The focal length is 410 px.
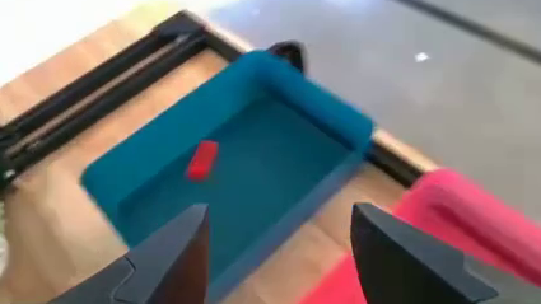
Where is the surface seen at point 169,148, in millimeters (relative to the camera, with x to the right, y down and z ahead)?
(-117, -4, 472)

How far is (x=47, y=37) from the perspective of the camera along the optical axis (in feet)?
6.75

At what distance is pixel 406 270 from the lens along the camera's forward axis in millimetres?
80

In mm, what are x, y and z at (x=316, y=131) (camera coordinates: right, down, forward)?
(53, -24, 487)

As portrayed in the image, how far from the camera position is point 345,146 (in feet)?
1.54

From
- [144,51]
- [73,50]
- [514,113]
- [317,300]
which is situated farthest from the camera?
[514,113]

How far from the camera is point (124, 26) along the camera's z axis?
65.0 cm

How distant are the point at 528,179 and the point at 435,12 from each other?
913 mm

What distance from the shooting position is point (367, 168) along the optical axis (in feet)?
1.49

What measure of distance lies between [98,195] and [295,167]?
214 millimetres

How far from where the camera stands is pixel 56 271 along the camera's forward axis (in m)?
0.41

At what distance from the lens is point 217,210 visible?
0.44 metres

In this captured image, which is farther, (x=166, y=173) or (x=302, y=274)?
(x=166, y=173)

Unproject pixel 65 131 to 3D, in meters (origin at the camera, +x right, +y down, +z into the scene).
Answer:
(-0.265, -0.026, 0.517)

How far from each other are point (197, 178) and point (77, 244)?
0.482ft

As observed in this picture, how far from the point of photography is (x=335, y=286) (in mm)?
368

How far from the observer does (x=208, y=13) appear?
2091 millimetres

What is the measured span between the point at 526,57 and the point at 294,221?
5.566ft

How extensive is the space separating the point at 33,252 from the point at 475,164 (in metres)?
1.38

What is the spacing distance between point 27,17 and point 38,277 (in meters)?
2.25

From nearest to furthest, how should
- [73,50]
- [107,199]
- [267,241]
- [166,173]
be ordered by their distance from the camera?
[267,241] < [107,199] < [166,173] < [73,50]

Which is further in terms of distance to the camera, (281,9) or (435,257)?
(281,9)
